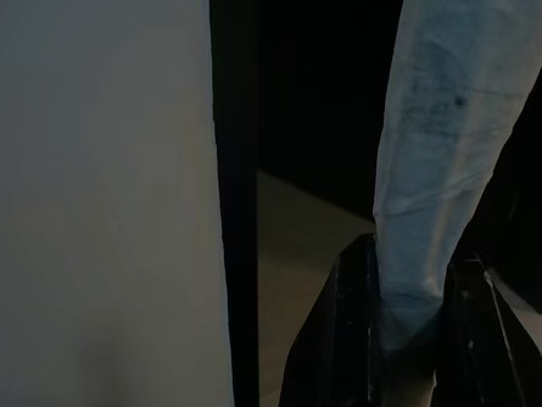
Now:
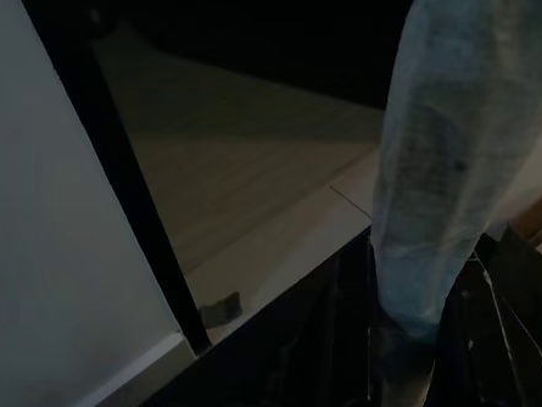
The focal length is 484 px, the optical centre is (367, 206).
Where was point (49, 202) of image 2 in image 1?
[174, 346]
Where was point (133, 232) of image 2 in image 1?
[232, 376]
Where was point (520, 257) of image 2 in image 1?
out of view
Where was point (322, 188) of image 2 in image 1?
hidden
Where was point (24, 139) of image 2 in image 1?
[176, 291]
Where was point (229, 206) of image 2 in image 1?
hidden
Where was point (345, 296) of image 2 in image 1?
on the gripper
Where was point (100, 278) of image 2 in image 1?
out of view
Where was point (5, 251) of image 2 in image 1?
[123, 387]
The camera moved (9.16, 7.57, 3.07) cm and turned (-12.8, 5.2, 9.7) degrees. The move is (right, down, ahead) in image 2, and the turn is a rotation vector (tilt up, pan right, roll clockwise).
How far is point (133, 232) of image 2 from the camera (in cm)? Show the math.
In image 1: (232, 376)
Lens distortion: small
Without the rotation = (232, 376) rotated by (12.8, -5.2, -9.7) degrees = (214, 288)
Parallax in x = 214 - 133 = 81 px
Pixels from centre = 214 - 367 = -153 px
Depth = (focal length × move right - pixels from centre × move ahead) / parallax = (484 × 9.16 - (-153) × 3.07) / 81 = (4433.44 - (-469.71)) / 81 = 4903.15 / 81 = 60.5 cm
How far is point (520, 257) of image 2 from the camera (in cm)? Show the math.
In image 1: out of view, so can't triangulate
Depth by eye ≈ 79.2 cm
